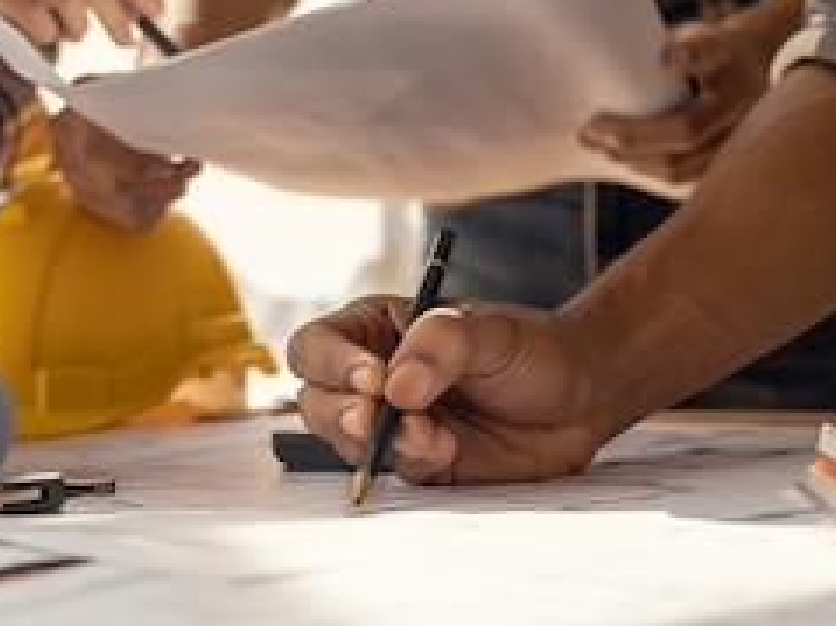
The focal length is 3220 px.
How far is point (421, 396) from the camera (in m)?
1.681
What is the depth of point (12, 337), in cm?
217.8
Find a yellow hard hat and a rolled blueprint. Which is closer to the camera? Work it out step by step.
Yellow hard hat: at (89, 313), depth ≈ 220.0 cm
Rolled blueprint: at (424, 61), depth ≈ 189.7 cm
Compare the depths: 189.7 < 220.0
Closer to the camera: rolled blueprint
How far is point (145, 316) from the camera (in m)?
2.227
